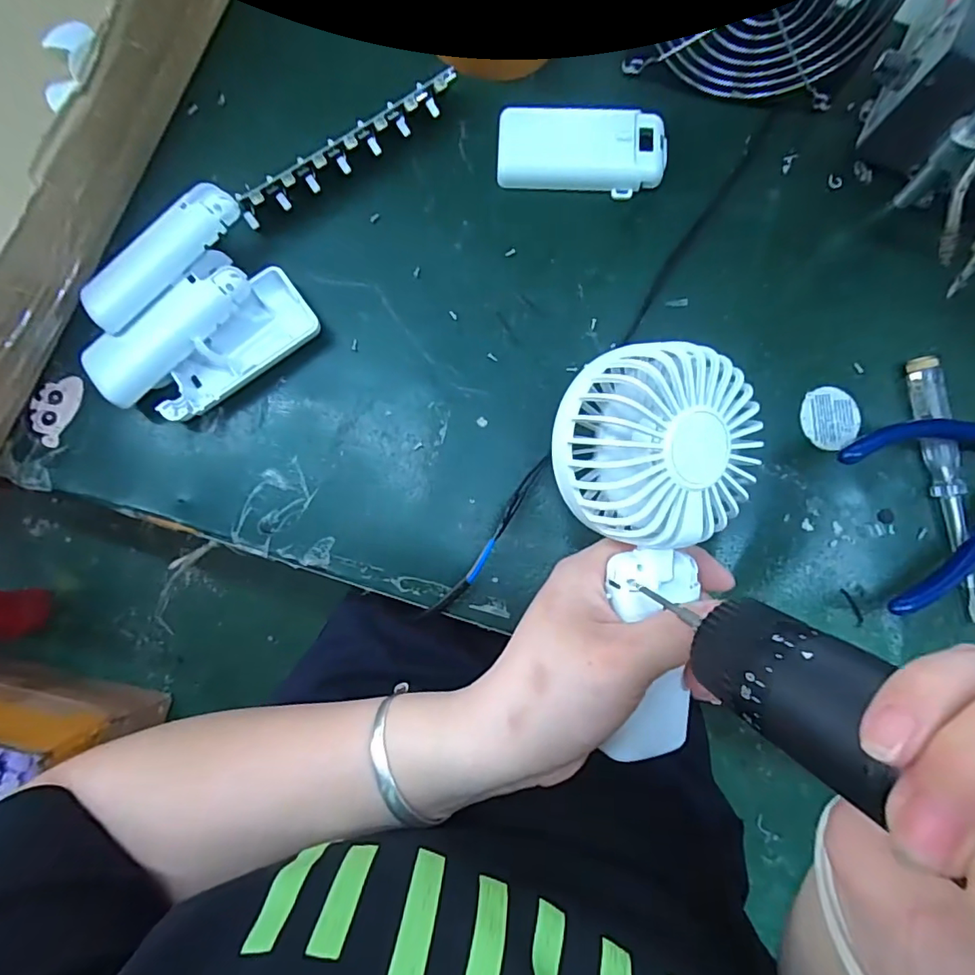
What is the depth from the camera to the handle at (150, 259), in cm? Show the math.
Opposite edges: (91, 319), (228, 192)
True size across the view ≈ 9.8 cm
Size in pixels = √((228 - 91)² + (319 - 192)²) = 187 px
Focal length ≈ 530 px
Distance from the camera = focal length × true size / size in pixels = 530 × 9.8 / 187 = 27.8 cm
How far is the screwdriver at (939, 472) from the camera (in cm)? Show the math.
Opposite edges: (919, 357), (974, 622)
True size across the view ≈ 14.3 cm
Size in pixels = √((974 - 919)² + (622 - 357)²) = 271 px
Distance from the camera = focal length × true size / size in pixels = 530 × 14.3 / 271 = 28.0 cm
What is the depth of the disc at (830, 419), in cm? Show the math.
Opposite edges: (831, 386), (831, 452)
True size across the view ≈ 3.6 cm
Size in pixels = 452 - 386 = 66 px
Distance from the camera = focal length × true size / size in pixels = 530 × 3.6 / 66 = 28.9 cm
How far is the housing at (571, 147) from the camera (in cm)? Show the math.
Opposite edges: (497, 152), (667, 155)
True size across the view ≈ 9.7 cm
Size in pixels = √((667 - 497)² + (155 - 152)²) = 170 px
Distance from the camera = focal length × true size / size in pixels = 530 × 9.7 / 170 = 30.2 cm
